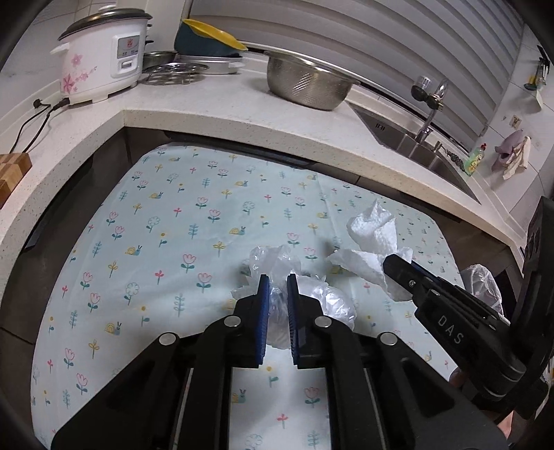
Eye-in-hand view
Prompt: Please determine whether the spot at pixel 354,144 is closer to the camera than the flowered cloth seen at 166,221.
(A) No (B) Yes
Response: A

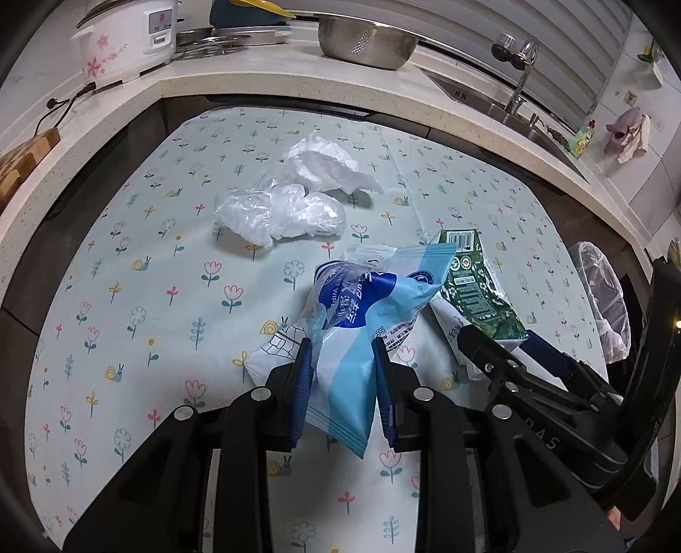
Prompt: Please determine whether the spot at pixel 333,275 is closer to the camera than the pale stone counter seen at 255,85.
(A) No (B) Yes
Response: B

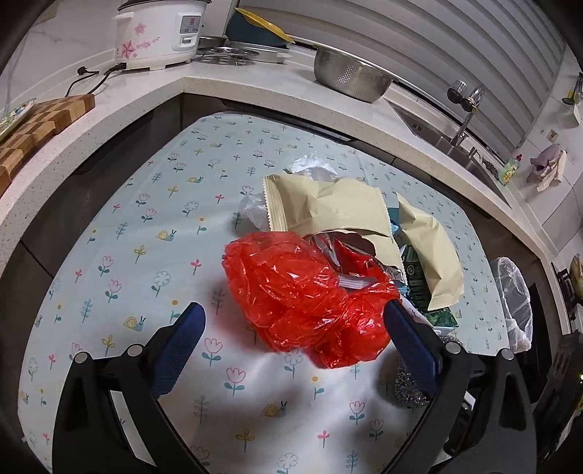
Prompt: Please determine whether the steel colander seen at 349,76 is closer to the camera than the flowered tablecloth seen at 127,255.
(A) Yes (B) No
Response: B

